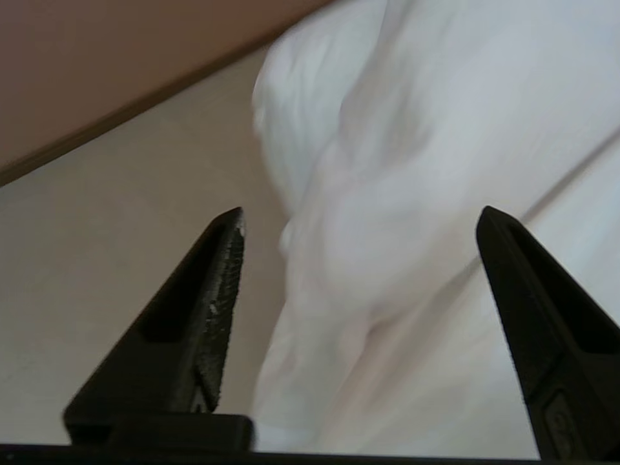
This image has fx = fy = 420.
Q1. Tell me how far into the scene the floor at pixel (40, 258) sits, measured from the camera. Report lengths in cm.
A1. 99.4cm

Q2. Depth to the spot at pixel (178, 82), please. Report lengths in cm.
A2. 125.9cm

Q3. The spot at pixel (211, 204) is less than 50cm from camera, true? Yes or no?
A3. No

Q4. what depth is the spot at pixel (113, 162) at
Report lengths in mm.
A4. 1141mm

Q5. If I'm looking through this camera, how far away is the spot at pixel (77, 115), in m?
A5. 1.123m

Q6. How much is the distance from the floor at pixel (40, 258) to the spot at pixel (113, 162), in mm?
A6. 304mm

